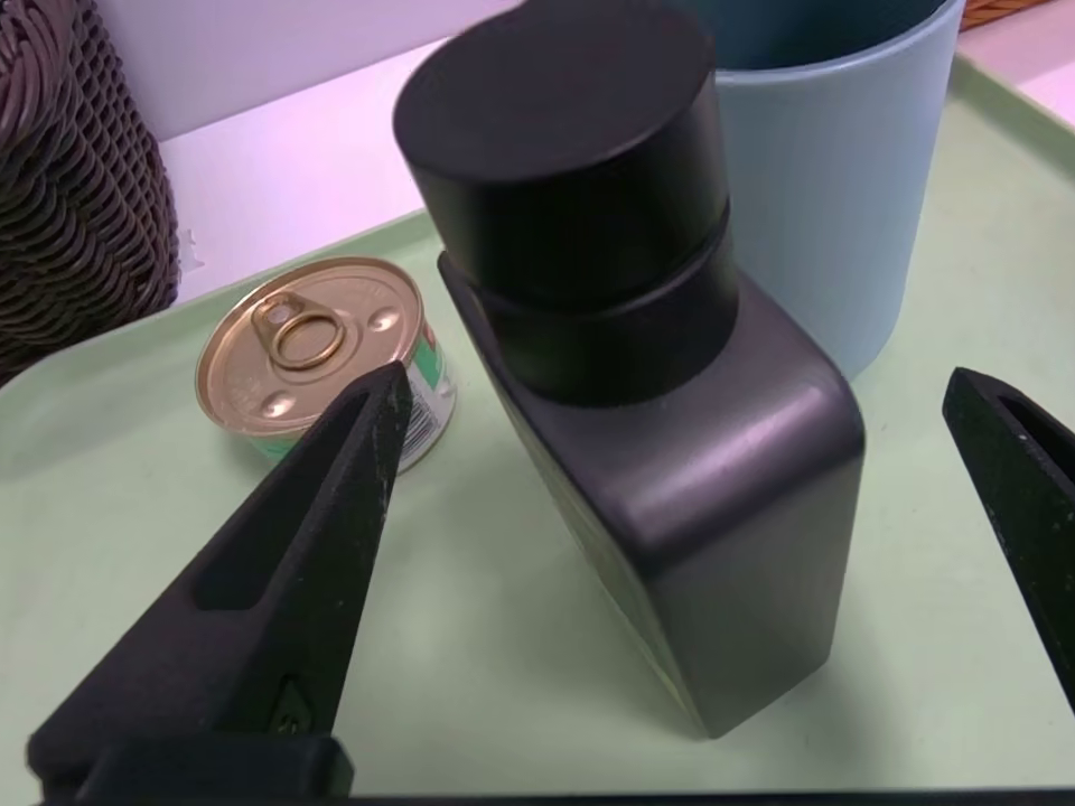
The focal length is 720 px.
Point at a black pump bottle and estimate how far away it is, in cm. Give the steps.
Location: (678, 401)
Endpoints: (510, 414), (777, 306)
Span in the image = sqrt((777 - 510)**2 + (414 - 306)**2) = 288 px
Physical span ~ 3.7 cm
Distance = focal length * physical span / span in the image = 720 * 3.7 / 288 = 9.2 cm
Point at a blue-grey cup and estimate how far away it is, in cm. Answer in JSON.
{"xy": [832, 65], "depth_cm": 11.8}
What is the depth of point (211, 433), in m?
0.24
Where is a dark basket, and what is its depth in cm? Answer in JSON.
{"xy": [40, 203], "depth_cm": 21.7}
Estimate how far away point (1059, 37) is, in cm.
29.3
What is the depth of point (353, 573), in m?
0.10
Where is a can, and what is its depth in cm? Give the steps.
Location: (329, 320)
Endpoints: (202, 351), (446, 368)
Span in the image = sqrt((446 - 202)**2 + (368 - 351)**2) = 245 px
Physical span ~ 7.0 cm
Distance = focal length * physical span / span in the image = 720 * 7.0 / 245 = 20.6 cm
